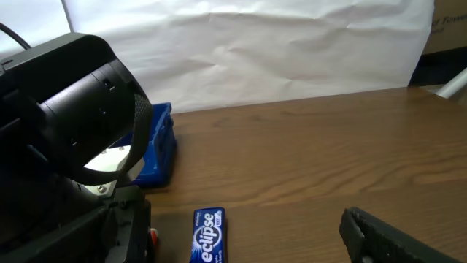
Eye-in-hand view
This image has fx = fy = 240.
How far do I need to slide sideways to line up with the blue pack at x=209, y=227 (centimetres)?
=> Should be 2.8 cm left.
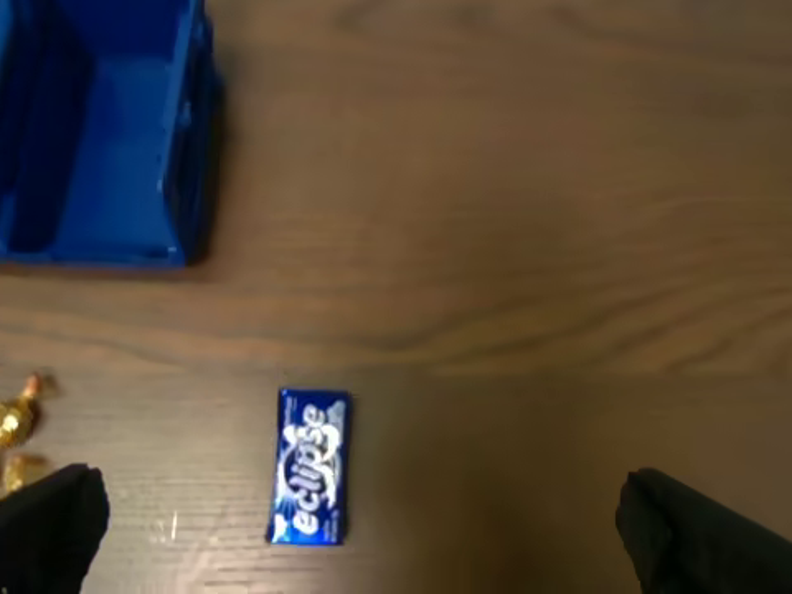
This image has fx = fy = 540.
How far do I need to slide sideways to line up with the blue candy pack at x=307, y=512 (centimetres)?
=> Should be 3.5 cm left.
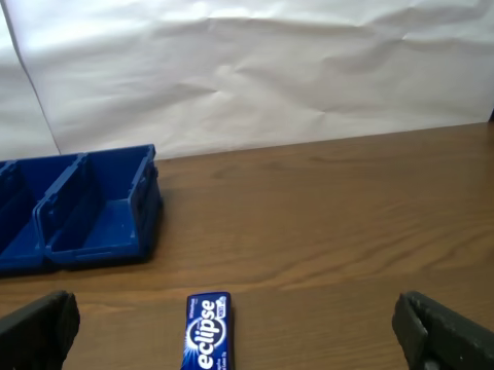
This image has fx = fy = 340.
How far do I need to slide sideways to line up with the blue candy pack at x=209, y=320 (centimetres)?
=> Should be 2.8 cm left.
